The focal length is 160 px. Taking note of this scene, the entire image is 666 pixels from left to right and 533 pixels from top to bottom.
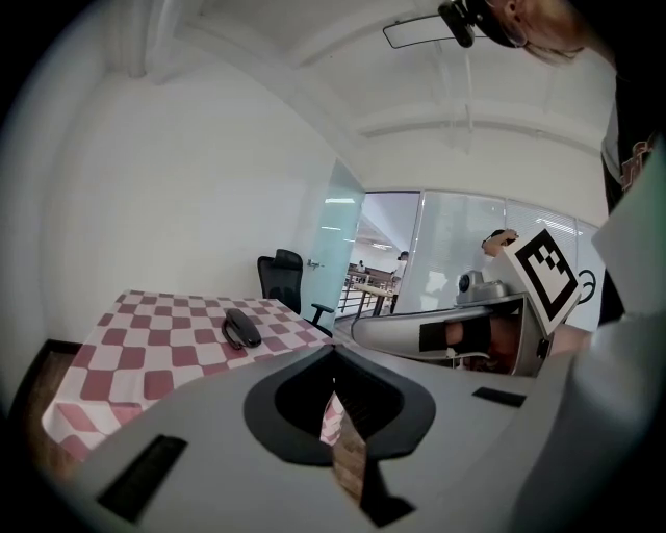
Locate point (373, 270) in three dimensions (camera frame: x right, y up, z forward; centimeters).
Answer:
(87.4, -5.5, 340.2)

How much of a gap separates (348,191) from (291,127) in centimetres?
110.9

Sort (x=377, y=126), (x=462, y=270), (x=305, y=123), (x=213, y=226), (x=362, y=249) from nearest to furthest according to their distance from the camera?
1. (x=213, y=226)
2. (x=305, y=123)
3. (x=462, y=270)
4. (x=377, y=126)
5. (x=362, y=249)

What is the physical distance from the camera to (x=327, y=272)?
2149 mm

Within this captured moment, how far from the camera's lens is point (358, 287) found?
10.244 feet

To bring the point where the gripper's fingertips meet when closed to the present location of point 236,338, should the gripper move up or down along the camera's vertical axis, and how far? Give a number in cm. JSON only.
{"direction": "down", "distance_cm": 17.5}

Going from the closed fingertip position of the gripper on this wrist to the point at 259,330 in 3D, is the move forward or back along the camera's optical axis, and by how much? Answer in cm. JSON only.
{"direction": "forward", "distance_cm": 42.7}

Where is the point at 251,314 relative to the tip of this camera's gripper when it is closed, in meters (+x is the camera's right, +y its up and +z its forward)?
(-0.373, -0.157, 0.529)

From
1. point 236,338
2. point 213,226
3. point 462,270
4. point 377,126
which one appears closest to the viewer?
point 236,338

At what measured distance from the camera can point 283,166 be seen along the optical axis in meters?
1.332

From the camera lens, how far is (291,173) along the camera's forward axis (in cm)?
142.2

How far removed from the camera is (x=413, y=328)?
0.330ft

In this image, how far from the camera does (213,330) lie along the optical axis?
43.0 centimetres

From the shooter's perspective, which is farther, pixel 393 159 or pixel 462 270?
pixel 393 159

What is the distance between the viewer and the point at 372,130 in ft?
7.222

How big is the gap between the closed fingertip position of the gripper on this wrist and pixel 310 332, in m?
0.586

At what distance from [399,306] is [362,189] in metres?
1.859

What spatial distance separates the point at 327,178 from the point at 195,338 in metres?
1.975

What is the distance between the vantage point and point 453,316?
88 millimetres

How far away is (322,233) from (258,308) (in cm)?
137.7

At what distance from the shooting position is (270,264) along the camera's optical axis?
136.8 cm

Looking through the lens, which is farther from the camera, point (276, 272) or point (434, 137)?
point (434, 137)

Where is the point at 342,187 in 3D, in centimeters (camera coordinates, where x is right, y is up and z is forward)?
(13.0, 109.7, 201.9)

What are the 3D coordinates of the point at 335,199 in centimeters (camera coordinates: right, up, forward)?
(2.9, 89.9, 196.6)

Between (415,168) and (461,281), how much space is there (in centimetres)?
258.0

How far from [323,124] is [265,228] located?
1738 mm
